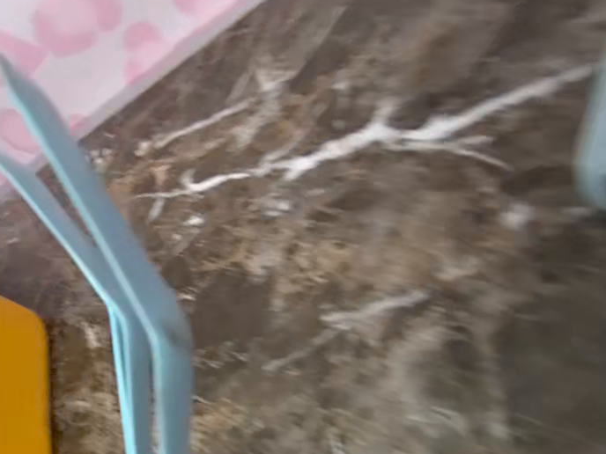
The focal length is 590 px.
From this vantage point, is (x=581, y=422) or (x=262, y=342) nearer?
(x=581, y=422)

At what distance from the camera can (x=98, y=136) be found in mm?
467

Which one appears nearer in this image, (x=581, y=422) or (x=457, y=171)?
(x=581, y=422)

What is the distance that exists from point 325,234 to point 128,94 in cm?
25.5

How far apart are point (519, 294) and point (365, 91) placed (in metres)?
0.13

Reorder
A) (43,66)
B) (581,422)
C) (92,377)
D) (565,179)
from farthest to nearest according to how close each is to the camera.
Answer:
(43,66)
(92,377)
(565,179)
(581,422)

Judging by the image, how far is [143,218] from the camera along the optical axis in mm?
393

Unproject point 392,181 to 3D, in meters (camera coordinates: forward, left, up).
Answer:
(0.288, -0.037, 0.017)

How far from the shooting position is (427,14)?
312 millimetres

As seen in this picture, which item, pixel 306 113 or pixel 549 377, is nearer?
pixel 549 377

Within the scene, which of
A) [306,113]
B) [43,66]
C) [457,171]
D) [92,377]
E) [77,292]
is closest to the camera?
[457,171]

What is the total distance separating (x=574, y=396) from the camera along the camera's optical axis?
0.704 ft

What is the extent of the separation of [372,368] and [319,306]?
0.132ft

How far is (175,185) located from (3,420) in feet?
0.58

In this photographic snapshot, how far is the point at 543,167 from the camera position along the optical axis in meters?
0.25

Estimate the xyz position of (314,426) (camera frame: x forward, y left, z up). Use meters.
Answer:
(0.262, -0.004, -0.083)

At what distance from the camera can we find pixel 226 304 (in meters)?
0.32

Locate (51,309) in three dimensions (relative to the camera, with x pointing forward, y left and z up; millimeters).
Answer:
(423, 193, -57)

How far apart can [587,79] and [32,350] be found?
0.34 meters

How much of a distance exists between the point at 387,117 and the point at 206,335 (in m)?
0.14

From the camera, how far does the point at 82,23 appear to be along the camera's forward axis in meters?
0.45

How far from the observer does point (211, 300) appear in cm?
32.8

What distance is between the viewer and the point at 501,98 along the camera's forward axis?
273 mm
